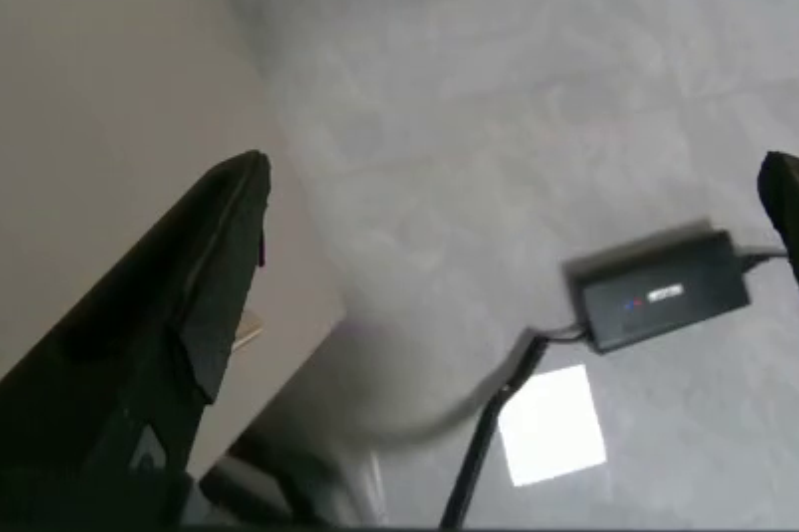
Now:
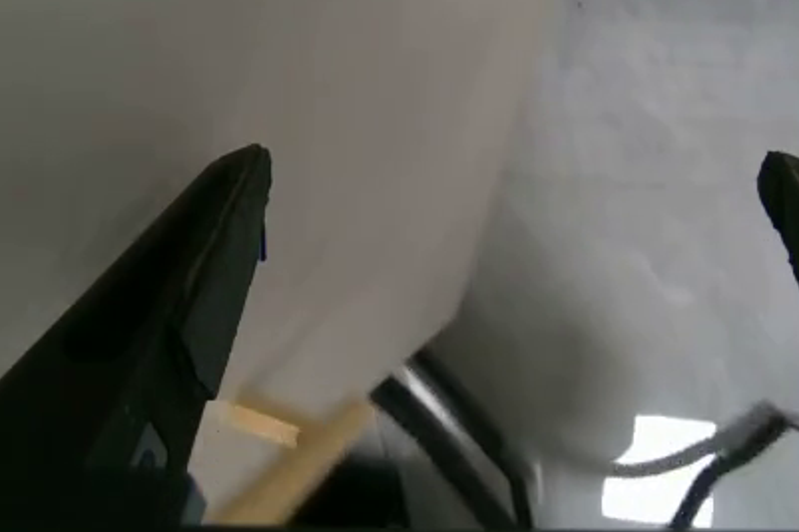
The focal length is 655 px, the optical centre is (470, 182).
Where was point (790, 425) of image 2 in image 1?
[549, 340]
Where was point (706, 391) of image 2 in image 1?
[474, 336]
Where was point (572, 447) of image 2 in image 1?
[374, 427]
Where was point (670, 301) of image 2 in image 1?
[422, 266]
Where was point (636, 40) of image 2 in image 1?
[325, 37]
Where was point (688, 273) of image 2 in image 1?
[430, 236]
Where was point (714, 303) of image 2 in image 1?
[460, 256]
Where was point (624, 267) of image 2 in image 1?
[372, 248]
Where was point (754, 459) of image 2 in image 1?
[533, 380]
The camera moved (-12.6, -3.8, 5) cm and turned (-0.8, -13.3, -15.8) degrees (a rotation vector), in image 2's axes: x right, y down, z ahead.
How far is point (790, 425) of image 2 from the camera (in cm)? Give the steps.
In image 1: (549, 340)
Lens distortion: small
With the camera's turn undone = (549, 340) rotated by (0.8, 13.3, 15.8) degrees = (660, 376)
Parallax in x = 660 - 790 = -130 px
Pixels from centre = 660 - 470 = 190 px
Depth = (focal length * move right - pixels from centre * move ahead) / parallax = (655 * (-12.6) - 190 * 5) / (-130) = (-8253 - 950) / (-130) = -9203 / (-130) = 70.8 cm
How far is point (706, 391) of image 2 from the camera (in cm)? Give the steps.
In image 1: (474, 336)
Lens distortion: small
With the camera's turn undone = (474, 336) rotated by (0.8, 13.3, 15.8) degrees = (584, 346)
Parallax in x = 584 - 706 = -122 px
Pixels from centre = 584 - 470 = 114 px
Depth = (focal length * move right - pixels from centre * move ahead) / parallax = (655 * (-12.6) - 114 * 5) / (-122) = (-8253 - 570) / (-122) = -8823 / (-122) = 72.3 cm
